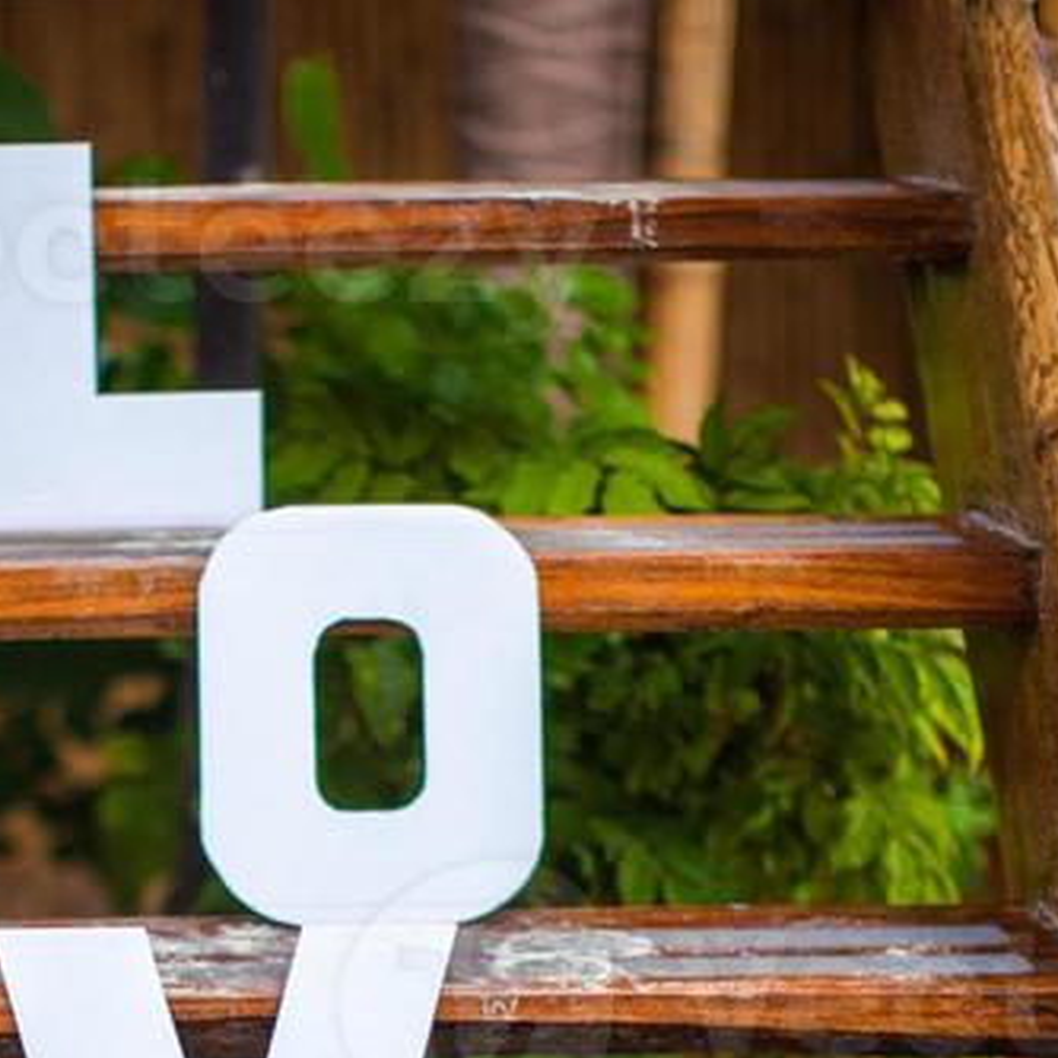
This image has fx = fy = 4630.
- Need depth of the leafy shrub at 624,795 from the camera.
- It's about 319 centimetres away.
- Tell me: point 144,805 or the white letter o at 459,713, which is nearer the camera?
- It's the white letter o at 459,713.
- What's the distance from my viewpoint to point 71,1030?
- Its depth is about 243 centimetres.
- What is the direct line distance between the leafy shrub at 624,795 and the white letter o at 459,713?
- I'd say 65 centimetres.
